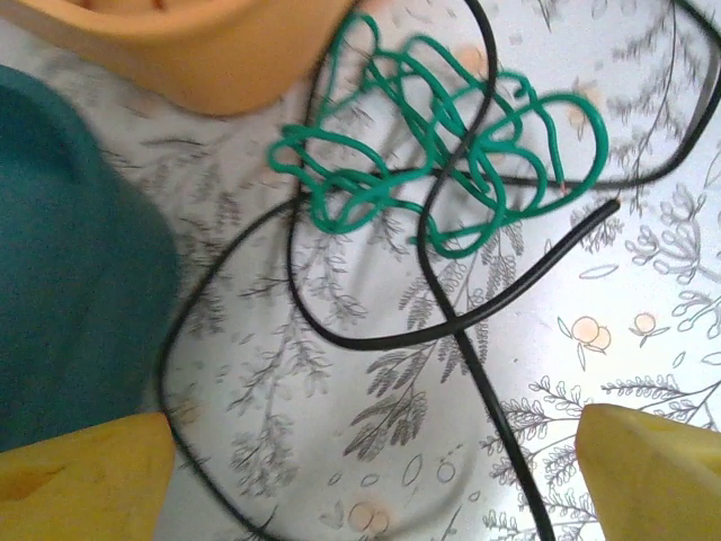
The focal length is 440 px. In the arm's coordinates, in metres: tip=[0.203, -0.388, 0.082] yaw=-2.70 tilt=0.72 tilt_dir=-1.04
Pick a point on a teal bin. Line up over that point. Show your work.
Teal bin: at (88, 259)
Spot straight below the gripper: (386, 414)
Error right in the image ≈ -0.066 m
Error up in the image ≈ 0.039 m
Image right, in the arm's axes = (cos(yaw), sin(yaw)) = (cos(-2.70), sin(-2.70)) = (-0.904, -0.427)
Image up, in the arm's axes = (-sin(yaw), cos(yaw)) = (0.427, -0.904)
Move = error right × image right + error up × image up = -0.066 × (-0.904, -0.427) + 0.039 × (0.427, -0.904) = (0.076, -0.007) m
New position = tip + move = (0.203, -0.388) + (0.076, -0.007) = (0.279, -0.395) m
Length of the move = √(0.076² + (-0.007)²) = 0.076 m
Lined up before the move (within 0.02 m)? 0.076 ≥ 0.02, so no
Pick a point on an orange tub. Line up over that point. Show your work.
Orange tub: at (219, 56)
Spot straight below the gripper: (386, 414)
Error right in the image ≈ -0.046 m
Error up in the image ≈ 0.108 m
Image right, in the arm's axes = (cos(yaw), sin(yaw)) = (cos(-2.70), sin(-2.70)) = (-0.904, -0.427)
Image up, in the arm's axes = (-sin(yaw), cos(yaw)) = (0.427, -0.904)
Move = error right × image right + error up × image up = -0.046 × (-0.904, -0.427) + 0.108 × (0.427, -0.904) = (0.088, -0.078) m
New position = tip + move = (0.203, -0.388) + (0.088, -0.078) = (0.291, -0.466) m
Length of the move = √(0.088² + (-0.078)²) = 0.118 m
Lined up before the move (within 0.02 m)? 0.118 ≥ 0.02, so no
